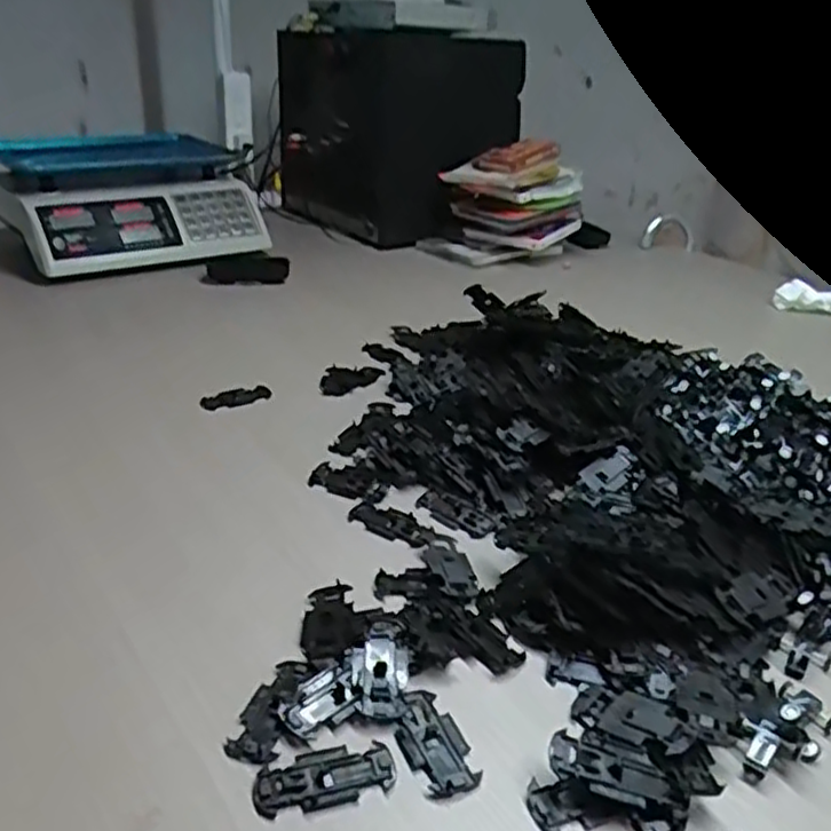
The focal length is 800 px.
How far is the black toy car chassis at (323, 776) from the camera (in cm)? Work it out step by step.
Edge pixels: (251, 797), (394, 765)
Actual size ≈ 7.0 cm
Size in the image = √((394 - 251)² + (797 - 765)²) = 147 px
Depth = focal length · actual size / size in the image = 800 · 7.0 / 147 = 38.1 cm
